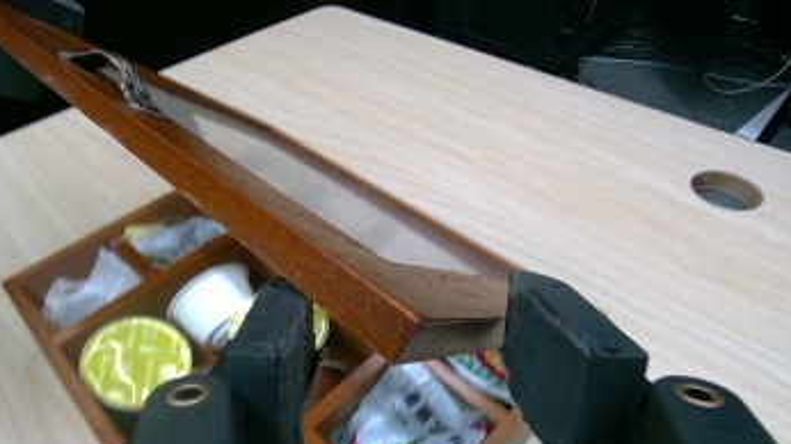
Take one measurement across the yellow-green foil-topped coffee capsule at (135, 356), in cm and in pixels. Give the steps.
True size ≈ 5.0 cm
Edge pixels: (93, 389), (175, 327)
Size in the image = √((175 - 93)² + (389 - 327)²) = 103 px
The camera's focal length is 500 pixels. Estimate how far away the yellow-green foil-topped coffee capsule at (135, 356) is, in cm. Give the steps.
Distance = focal length · true size / size in the image = 500 · 5.0 / 103 = 24.3 cm
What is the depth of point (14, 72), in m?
0.207
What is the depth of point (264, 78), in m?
0.545
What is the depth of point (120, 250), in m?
0.292
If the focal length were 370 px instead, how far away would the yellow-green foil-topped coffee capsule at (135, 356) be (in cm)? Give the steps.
Distance = focal length · true size / size in the image = 370 · 5.0 / 103 = 18.0 cm
